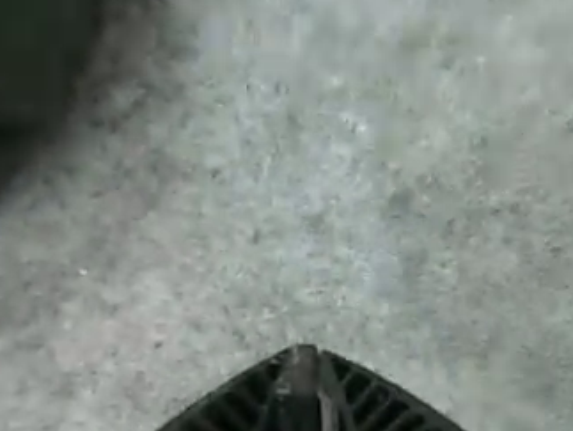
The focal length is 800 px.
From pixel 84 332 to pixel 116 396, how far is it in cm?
1.4

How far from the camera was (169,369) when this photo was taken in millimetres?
163

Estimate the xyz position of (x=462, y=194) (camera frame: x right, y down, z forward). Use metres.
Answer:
(0.035, -0.004, 0.158)

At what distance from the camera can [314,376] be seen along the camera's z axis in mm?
123

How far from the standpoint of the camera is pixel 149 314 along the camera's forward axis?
6.33 inches

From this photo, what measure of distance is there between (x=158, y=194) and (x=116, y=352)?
0.107 ft

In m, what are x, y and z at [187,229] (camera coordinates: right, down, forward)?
(-0.019, 0.003, 0.158)

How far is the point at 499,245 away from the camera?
16.0cm

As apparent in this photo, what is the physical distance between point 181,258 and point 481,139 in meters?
0.06

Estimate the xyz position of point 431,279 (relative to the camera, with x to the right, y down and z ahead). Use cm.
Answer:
(2.9, 1.3, 16.0)

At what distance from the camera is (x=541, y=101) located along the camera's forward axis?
15.5 centimetres

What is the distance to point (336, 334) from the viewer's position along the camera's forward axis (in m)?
0.16

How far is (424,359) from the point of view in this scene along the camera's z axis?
16.3 cm

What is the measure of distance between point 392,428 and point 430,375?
0.198 ft

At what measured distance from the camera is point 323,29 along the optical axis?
0.498ft

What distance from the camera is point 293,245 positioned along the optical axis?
15.9 cm

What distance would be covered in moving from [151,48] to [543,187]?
8.0 cm

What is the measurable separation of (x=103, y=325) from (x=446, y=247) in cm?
6.9
